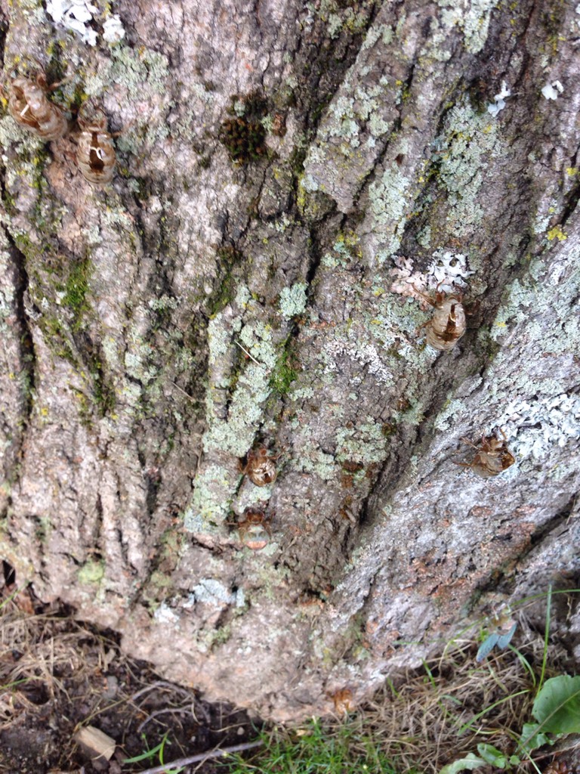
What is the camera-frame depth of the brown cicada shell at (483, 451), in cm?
30.1
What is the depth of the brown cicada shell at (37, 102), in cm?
24.6
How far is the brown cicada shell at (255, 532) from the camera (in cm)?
35.4
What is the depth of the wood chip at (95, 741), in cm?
40.0
